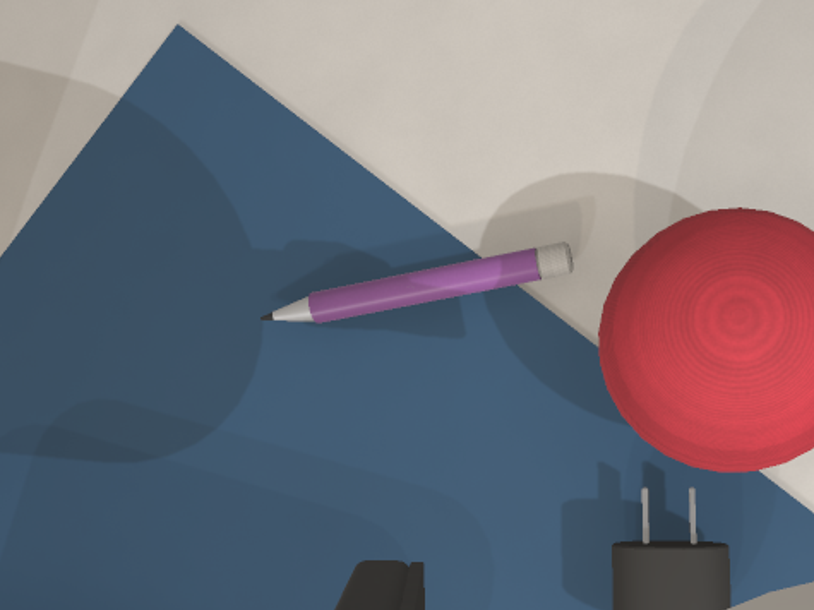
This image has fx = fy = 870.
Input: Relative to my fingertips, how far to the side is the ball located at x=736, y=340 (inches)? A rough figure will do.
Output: Should be 1 in right.
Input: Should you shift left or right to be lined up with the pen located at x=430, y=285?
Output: Left, judging by the image.
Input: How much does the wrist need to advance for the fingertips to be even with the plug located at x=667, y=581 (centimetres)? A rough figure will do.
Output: That'd be 10 cm.
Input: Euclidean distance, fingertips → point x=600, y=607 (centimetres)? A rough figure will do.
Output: My estimate: 14 cm.
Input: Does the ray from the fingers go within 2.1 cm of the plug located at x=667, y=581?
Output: No
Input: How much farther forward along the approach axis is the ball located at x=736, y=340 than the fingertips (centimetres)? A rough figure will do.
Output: 8 cm along the approach axis.
